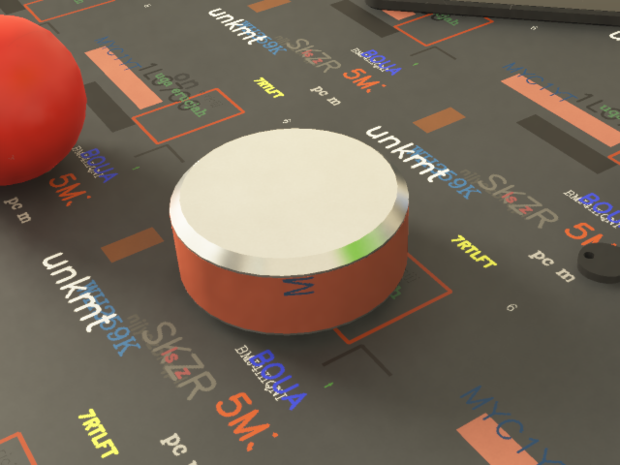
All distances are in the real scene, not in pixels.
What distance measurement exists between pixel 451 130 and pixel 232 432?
18.8cm

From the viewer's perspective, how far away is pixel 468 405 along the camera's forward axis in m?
0.298

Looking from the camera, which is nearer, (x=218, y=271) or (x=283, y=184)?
(x=218, y=271)

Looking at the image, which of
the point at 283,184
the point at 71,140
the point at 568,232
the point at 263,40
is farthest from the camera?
the point at 263,40

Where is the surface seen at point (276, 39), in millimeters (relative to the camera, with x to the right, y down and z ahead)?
(-18, -102, 496)

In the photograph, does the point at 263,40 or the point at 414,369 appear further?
the point at 263,40

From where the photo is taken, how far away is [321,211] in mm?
321

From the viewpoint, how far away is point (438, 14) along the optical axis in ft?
1.674

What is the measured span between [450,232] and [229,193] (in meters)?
0.090

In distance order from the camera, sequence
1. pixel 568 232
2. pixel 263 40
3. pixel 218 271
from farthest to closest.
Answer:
pixel 263 40
pixel 568 232
pixel 218 271

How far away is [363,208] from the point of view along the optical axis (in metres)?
0.322

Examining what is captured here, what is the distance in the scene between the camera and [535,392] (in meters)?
0.300

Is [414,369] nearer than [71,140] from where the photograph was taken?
Yes

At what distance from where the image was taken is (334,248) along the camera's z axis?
30.6 centimetres

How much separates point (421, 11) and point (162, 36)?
14.0cm

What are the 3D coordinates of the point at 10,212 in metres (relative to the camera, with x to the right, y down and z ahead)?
(-0.123, -0.008, 0.388)

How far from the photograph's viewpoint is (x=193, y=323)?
1.090 feet

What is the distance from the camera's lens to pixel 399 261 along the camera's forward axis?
330mm

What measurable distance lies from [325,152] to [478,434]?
0.390ft

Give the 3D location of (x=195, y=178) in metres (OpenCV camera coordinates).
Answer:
(-0.041, -0.019, 0.340)

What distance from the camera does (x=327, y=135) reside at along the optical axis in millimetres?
358

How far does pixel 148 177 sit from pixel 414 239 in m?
0.119

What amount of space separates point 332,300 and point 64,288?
4.15 inches
